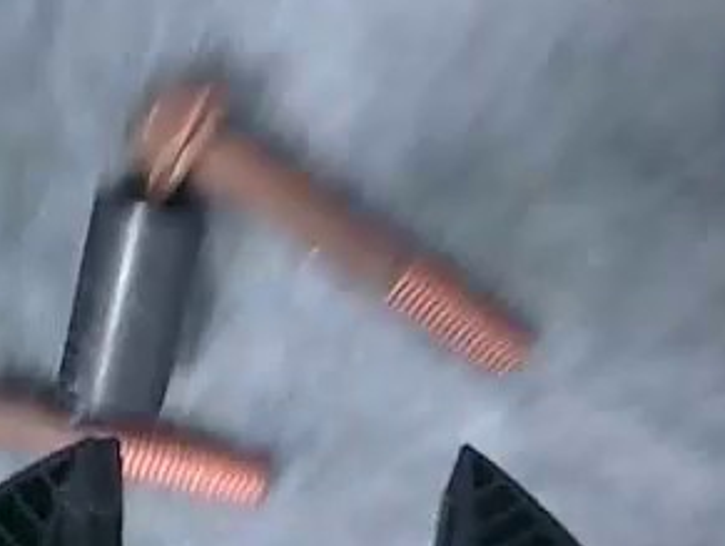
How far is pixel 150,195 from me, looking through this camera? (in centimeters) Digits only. 16.7
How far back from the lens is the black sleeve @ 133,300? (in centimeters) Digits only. 16.8
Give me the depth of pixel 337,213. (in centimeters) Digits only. 17.5
